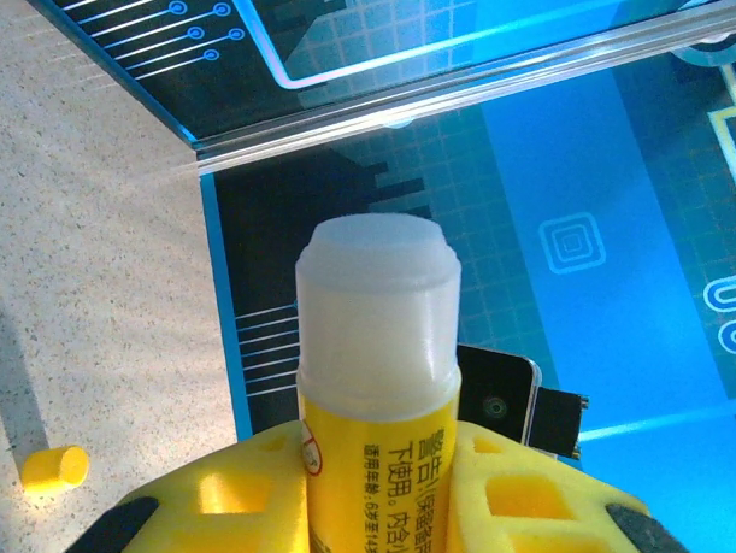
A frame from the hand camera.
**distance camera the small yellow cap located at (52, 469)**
277mm.

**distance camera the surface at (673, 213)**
614mm.

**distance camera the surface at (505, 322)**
626mm.

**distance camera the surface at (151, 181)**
514mm.

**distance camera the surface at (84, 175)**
401mm.

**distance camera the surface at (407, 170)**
685mm.

